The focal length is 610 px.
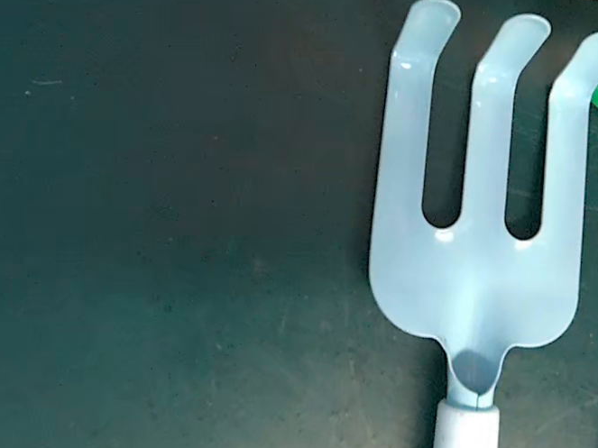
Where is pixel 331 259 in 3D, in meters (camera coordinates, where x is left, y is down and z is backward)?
(-0.011, 0.009, -0.182)

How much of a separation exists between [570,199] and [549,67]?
0.04 metres

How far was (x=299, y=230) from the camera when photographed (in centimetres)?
18.2

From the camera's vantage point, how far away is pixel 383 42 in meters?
0.18

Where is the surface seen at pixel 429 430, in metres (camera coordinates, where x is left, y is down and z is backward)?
(-0.040, 0.057, -0.183)

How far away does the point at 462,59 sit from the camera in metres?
0.18

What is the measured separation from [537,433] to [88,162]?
5.88 inches

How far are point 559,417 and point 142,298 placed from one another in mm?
127

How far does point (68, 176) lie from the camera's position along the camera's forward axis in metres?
0.18

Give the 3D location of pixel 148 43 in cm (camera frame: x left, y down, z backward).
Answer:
(4.0, -4.8, -18.0)

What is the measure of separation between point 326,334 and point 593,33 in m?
0.12

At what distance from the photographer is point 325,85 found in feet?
0.59

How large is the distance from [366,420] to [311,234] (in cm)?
5.2

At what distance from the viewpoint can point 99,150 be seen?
181 mm

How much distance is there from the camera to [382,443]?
18.4 cm

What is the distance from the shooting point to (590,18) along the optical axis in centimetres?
17.9

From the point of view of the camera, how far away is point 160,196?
181 millimetres

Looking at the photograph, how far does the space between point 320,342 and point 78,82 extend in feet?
0.31
